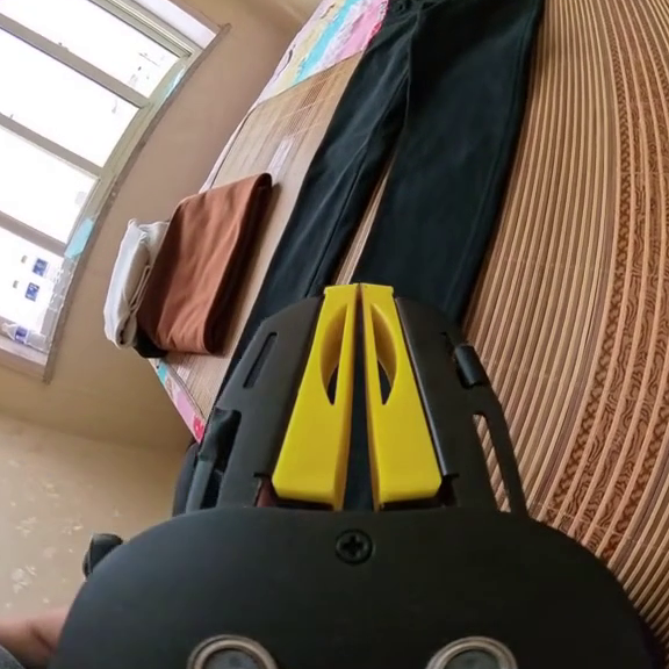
Point (79, 214) is at a depth of 149.5 centimetres.
Relative to the camera, point (313, 239) sits at a depth of 52.5 centimetres.
Taking depth into account, point (568, 515) and point (78, 153) are 240.4 centimetres apart.
The distance of point (616, 408) from point (79, 214) is about 228.1 centimetres.
